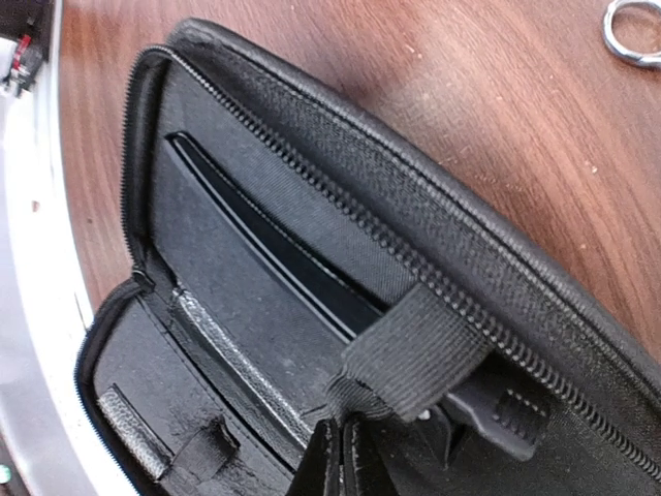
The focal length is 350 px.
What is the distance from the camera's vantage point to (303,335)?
9.9 cm

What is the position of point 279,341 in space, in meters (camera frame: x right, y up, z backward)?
(-0.018, -0.030, -0.108)

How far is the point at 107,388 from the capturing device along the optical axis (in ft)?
0.496

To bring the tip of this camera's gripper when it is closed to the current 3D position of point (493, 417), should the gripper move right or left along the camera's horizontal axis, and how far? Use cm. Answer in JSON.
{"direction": "right", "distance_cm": 3.1}

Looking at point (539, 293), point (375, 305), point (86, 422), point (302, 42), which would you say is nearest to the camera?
point (539, 293)

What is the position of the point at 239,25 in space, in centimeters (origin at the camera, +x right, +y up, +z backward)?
(-4.1, 9.4, -12.5)

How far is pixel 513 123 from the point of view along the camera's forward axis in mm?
90

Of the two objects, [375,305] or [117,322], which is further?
[117,322]

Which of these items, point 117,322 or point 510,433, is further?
point 117,322

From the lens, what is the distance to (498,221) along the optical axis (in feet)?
0.196

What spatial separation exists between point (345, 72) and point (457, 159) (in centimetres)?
4.8

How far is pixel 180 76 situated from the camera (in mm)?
85

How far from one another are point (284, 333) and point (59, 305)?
20.2 centimetres

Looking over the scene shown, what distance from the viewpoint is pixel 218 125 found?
8.8cm

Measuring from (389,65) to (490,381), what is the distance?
0.317 feet

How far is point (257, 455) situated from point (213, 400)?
31 millimetres

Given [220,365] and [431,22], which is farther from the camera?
[220,365]

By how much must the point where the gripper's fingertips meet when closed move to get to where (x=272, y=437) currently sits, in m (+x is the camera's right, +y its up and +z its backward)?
(-0.027, -0.022, -0.033)

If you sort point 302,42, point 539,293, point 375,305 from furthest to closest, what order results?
1. point 302,42
2. point 375,305
3. point 539,293

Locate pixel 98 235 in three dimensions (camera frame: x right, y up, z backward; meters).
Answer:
(-0.134, 0.006, -0.166)

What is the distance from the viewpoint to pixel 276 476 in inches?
5.00

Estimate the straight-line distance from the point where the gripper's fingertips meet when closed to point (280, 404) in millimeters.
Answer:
38

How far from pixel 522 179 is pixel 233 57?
8.3cm

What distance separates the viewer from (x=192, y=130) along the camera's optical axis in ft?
0.310

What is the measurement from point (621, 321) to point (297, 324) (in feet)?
0.324

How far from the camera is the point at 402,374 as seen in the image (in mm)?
70

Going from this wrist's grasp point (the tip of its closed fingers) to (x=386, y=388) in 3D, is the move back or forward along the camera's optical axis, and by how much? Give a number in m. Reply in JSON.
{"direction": "back", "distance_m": 0.021}
